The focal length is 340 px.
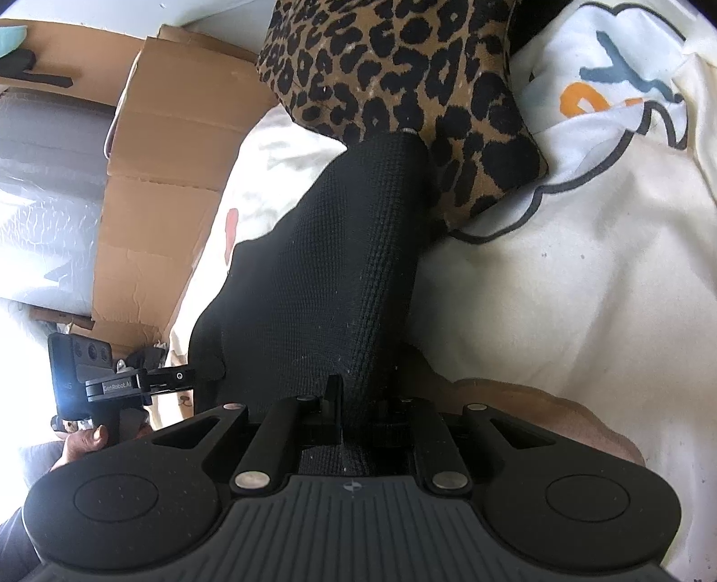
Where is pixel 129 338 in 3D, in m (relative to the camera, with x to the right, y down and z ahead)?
(-0.643, 0.127, 0.779)

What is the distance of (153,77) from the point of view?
0.290 metres

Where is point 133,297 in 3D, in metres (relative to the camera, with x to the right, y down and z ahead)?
(-0.535, 0.010, 0.672)

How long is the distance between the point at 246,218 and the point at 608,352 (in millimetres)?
378

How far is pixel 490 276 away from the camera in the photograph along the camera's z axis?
13.4 centimetres

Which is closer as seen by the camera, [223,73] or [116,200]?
[223,73]

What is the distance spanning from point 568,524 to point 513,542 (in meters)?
0.012

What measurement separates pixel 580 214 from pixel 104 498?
16.1 centimetres

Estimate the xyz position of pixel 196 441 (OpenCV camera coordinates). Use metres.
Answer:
(-0.040, 0.037, 0.071)

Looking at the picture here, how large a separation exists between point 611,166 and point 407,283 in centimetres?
9.5

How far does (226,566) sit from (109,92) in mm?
876

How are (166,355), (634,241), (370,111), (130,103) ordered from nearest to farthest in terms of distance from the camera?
(634,241) → (370,111) → (130,103) → (166,355)

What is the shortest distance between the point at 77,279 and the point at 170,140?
0.495 meters

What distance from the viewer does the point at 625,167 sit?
0.092m

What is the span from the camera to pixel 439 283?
0.501ft

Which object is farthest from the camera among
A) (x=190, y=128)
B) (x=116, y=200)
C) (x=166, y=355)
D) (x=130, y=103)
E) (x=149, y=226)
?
(x=166, y=355)

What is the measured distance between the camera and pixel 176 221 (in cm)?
52.3

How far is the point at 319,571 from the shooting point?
0.111ft

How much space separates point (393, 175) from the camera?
0.350 ft

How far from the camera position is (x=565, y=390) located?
0.331 feet

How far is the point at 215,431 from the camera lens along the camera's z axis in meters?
0.071

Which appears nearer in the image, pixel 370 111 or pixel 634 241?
pixel 634 241

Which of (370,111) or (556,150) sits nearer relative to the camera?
(556,150)
